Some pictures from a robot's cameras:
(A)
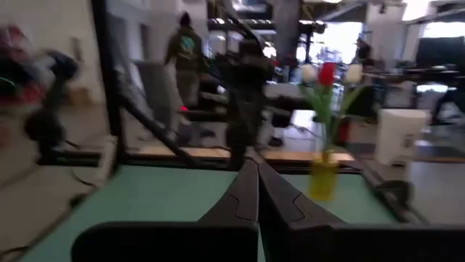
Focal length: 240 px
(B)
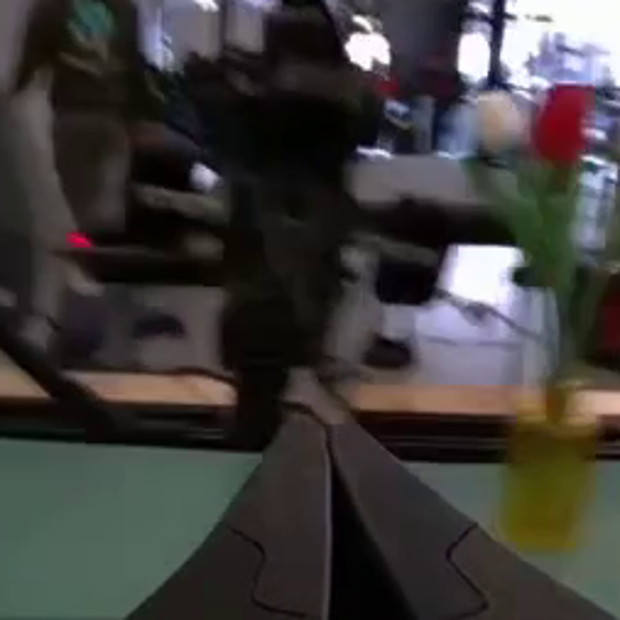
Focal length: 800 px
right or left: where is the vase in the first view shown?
right

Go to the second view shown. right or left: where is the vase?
right

